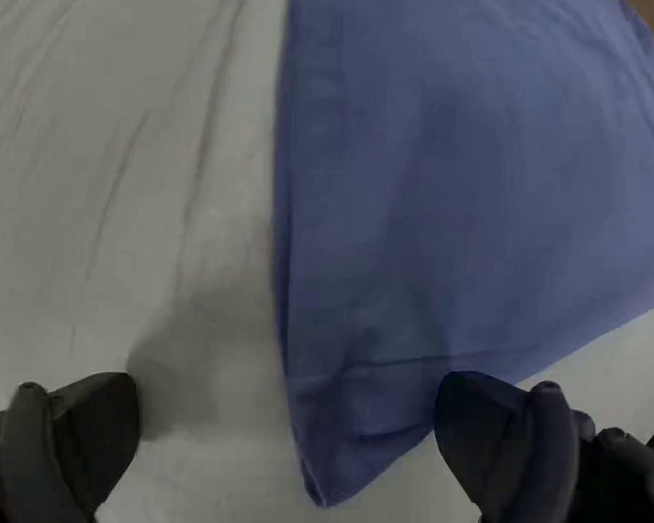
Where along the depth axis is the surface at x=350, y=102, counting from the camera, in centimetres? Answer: Maybe 10.4 centimetres.
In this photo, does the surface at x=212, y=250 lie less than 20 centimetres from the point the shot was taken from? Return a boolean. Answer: true
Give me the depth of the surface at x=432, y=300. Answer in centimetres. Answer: Its depth is about 9.9 centimetres.
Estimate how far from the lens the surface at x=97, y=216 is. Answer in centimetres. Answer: Estimated at 8.7 centimetres.
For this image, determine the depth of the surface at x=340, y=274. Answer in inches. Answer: I'd say 3.7 inches.
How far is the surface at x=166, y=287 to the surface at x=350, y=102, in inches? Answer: I'd say 3.8 inches.
